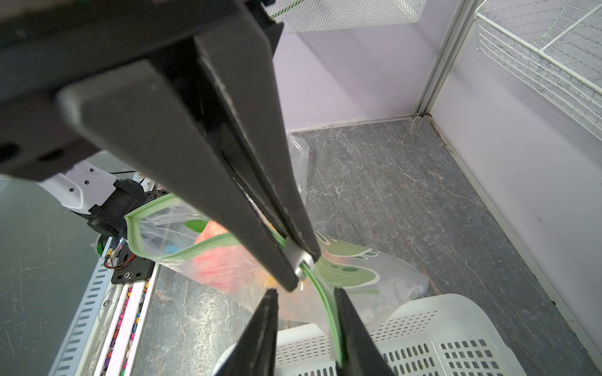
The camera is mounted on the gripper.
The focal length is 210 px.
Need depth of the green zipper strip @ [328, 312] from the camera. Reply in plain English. 3.2 inches, roughly.
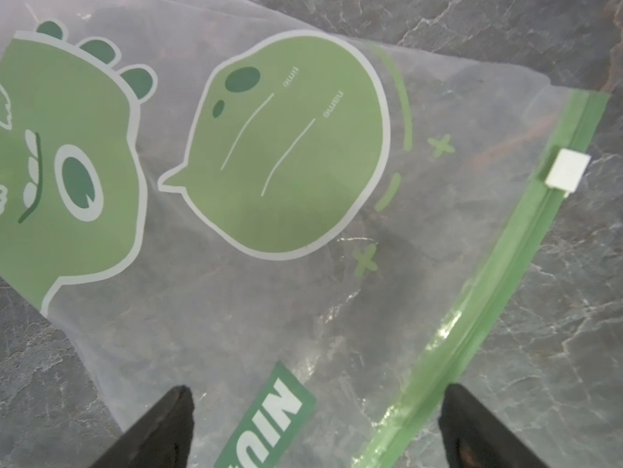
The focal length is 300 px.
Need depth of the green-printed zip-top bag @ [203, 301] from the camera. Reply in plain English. 7.8 inches, roughly.
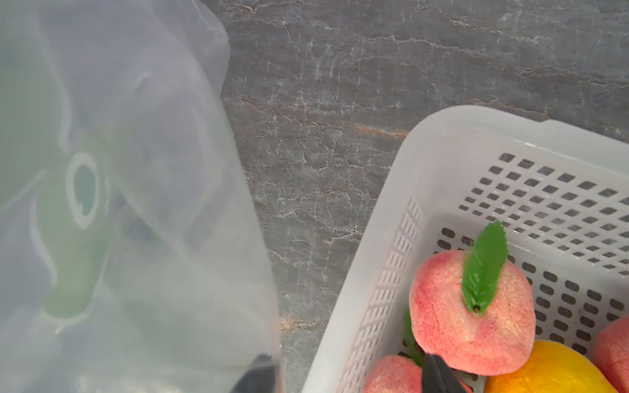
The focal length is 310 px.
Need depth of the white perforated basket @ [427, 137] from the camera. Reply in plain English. 6.0 inches, roughly.
